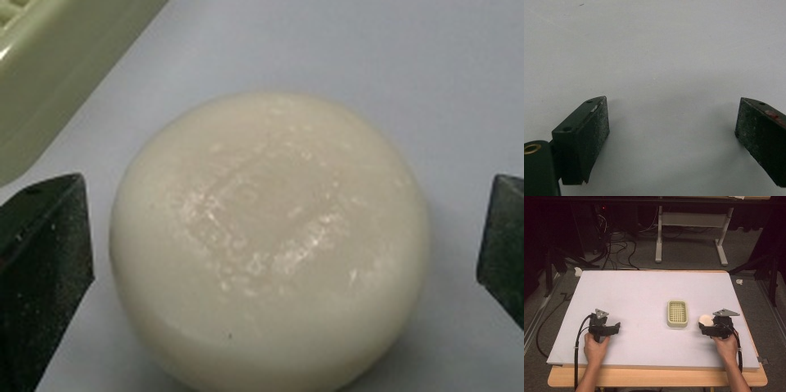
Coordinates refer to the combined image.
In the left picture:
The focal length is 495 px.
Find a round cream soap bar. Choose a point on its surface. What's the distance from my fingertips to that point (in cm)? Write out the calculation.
Where the fingertips would meet: pixel (283, 212), depth ≈ 11.2 cm
Round cream soap bar: pixel (270, 243), depth ≈ 9.2 cm
Ahead = object depth − fingertip depth = 9.2 − 11.2 = -2.0 cm
Right of the fingertips ≈ -0.4 cm
Down from the fingertips ≈ 0.5 cm
Distance = √(ahead² + right² + down²) = √((-2.0)² + (-0.4)² + 0.5²) = 2.1 cm
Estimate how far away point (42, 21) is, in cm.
12.9
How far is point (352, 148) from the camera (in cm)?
10.2
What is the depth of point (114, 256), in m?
0.096
